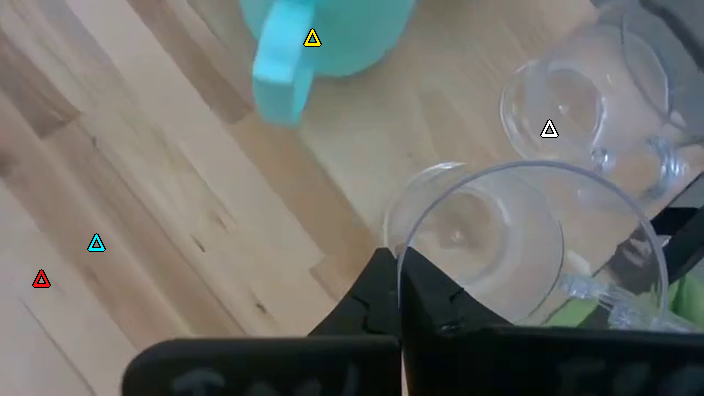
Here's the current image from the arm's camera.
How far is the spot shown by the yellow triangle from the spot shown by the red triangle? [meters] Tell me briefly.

Close to 0.325 m.

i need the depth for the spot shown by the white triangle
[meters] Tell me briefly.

The spot shown by the white triangle sits about 0.208 m away.

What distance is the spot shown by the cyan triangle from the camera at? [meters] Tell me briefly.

0.308 m or so.

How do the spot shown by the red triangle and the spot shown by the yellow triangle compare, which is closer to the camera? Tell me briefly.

Closer: the spot shown by the yellow triangle

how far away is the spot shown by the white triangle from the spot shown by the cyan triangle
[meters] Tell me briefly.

Straight line: 0.361 m.

